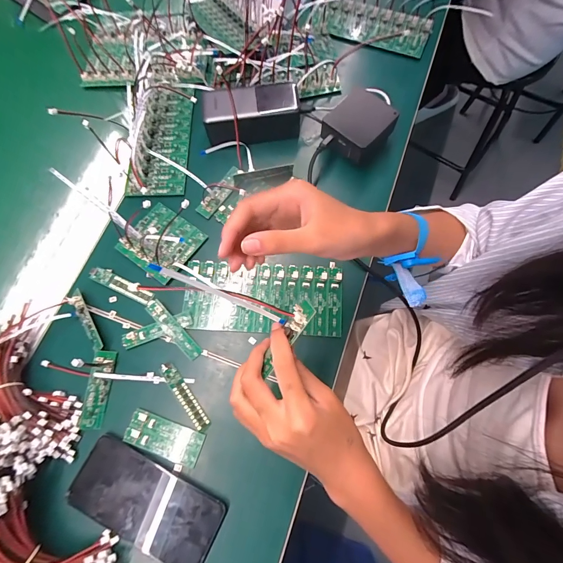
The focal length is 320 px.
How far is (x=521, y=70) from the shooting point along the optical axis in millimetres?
745

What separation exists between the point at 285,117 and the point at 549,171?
1.369 metres

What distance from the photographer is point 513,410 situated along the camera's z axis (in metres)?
0.260

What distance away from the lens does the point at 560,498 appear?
19.6 centimetres

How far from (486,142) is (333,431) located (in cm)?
131.8

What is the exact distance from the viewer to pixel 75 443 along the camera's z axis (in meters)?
0.343

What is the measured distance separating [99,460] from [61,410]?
0.070 m

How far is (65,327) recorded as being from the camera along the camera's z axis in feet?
1.261

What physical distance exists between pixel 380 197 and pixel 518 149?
1.126 metres

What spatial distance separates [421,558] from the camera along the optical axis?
0.254 meters

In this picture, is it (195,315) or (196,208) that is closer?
(195,315)

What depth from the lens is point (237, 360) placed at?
0.369 m

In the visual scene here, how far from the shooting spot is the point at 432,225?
0.365 meters

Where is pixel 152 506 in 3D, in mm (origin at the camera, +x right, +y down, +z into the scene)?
(-131, 229, 320)

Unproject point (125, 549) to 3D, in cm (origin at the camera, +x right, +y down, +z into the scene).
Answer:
(-15.7, 27.0, 31.8)

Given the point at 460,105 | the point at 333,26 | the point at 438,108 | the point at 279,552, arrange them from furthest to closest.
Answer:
the point at 460,105 > the point at 438,108 > the point at 333,26 > the point at 279,552

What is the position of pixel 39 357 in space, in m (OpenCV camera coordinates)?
(-0.284, 0.089, 0.370)

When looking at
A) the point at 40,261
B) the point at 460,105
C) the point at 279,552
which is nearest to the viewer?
the point at 279,552

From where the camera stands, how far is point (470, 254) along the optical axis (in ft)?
1.150

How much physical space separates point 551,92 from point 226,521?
1.817 meters

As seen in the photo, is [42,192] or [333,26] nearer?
[42,192]

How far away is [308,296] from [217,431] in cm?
18.2

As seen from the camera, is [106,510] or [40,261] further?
[40,261]
